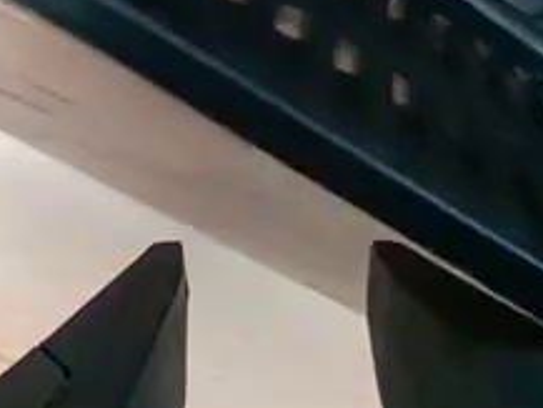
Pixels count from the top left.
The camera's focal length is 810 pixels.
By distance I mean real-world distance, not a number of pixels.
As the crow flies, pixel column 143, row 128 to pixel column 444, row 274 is 6.4 centimetres.
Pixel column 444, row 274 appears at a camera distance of 9.5 centimetres.
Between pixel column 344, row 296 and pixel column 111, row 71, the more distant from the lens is pixel column 344, row 296.
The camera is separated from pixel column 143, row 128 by 13.9 centimetres.
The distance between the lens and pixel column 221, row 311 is 15.7 centimetres.
